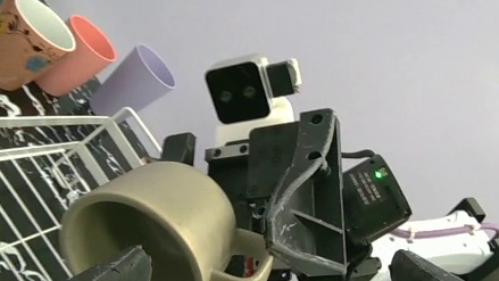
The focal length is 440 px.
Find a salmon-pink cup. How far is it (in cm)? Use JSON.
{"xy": [96, 52], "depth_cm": 60.5}
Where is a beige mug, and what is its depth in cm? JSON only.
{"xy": [166, 208], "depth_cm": 16.6}
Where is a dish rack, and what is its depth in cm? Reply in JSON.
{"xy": [5, 178], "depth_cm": 48.7}
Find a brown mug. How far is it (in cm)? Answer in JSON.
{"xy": [27, 39], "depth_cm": 51.3}
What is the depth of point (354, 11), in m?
0.770
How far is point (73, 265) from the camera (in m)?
0.188
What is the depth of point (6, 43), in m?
0.517
